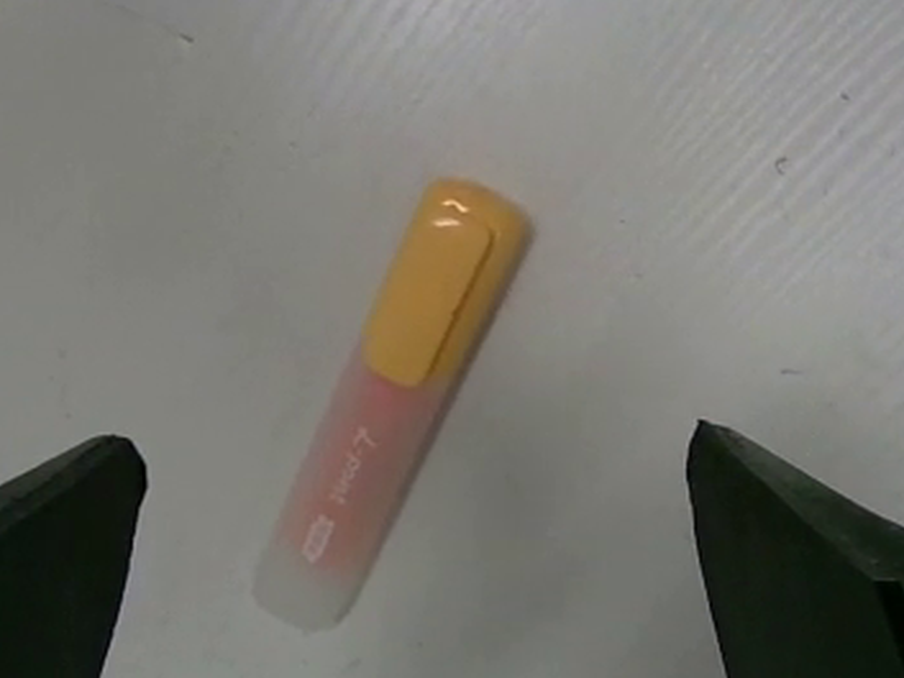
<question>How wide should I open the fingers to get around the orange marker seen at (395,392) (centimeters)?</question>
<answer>2.6 cm</answer>
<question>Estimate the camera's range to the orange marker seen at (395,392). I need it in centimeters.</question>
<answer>23.3 cm</answer>
